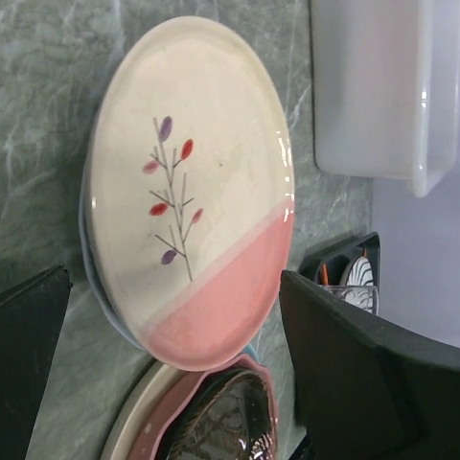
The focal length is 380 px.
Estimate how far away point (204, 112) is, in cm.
22.3
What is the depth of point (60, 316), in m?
0.139
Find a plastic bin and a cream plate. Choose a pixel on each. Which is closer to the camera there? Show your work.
Plastic bin: pixel (388, 55), depth ≈ 38.1 cm
Cream plate: pixel (191, 177), depth ≈ 21.6 cm
Depths: 21.6 < 38.1
Closer to the camera: cream plate
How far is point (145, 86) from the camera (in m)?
0.184
